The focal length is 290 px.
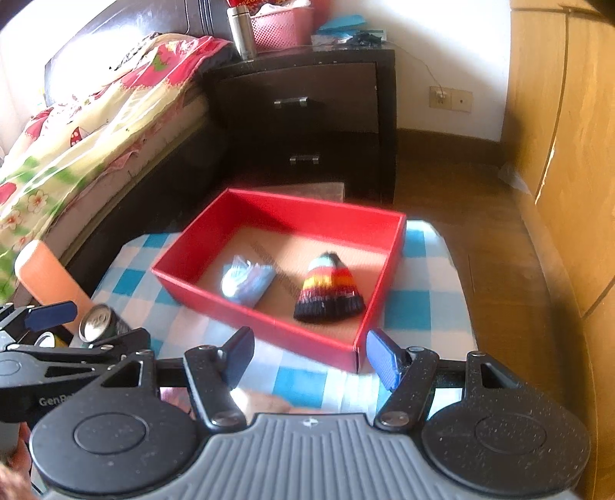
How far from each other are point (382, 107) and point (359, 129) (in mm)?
91

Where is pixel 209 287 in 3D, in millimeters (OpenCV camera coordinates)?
(-143, 29, 397)

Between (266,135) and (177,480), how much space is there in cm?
87.0

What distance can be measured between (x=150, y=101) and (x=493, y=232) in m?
1.034

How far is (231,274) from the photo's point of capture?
0.350m

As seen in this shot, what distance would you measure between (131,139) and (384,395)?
0.671m

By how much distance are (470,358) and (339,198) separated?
468 millimetres

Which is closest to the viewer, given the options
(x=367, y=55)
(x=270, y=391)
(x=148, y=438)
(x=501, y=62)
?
(x=148, y=438)

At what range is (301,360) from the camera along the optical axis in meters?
0.308

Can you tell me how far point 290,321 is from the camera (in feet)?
1.118

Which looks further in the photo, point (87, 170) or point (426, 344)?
point (87, 170)

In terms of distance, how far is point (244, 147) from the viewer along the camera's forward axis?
83.8 centimetres

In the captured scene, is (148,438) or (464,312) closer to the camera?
(148,438)

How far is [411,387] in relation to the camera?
0.225ft

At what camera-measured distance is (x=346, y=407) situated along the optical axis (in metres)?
0.265

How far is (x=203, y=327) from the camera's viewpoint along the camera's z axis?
1.168ft

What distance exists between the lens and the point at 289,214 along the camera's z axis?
1.376 ft

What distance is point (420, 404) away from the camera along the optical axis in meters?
0.061

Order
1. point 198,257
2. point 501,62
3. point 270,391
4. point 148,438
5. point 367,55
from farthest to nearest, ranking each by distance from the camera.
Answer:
point 501,62 → point 367,55 → point 198,257 → point 270,391 → point 148,438

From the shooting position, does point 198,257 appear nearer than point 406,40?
Yes

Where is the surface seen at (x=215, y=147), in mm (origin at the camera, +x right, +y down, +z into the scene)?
(-299, -384, 831)

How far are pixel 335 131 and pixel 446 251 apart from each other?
19.94 inches

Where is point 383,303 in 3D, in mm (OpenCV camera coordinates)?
(86, 41, 324)
